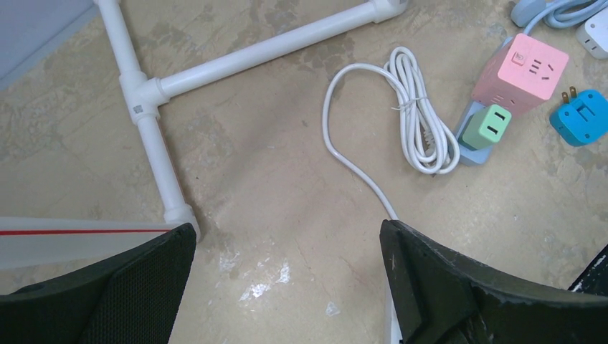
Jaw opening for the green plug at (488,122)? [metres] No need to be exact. I'd say 0.04 m.
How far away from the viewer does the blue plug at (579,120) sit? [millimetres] Maybe 382 mm.
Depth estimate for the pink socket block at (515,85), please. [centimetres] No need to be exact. I'd say 32 cm.
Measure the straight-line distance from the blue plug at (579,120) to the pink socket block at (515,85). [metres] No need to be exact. 0.14 m
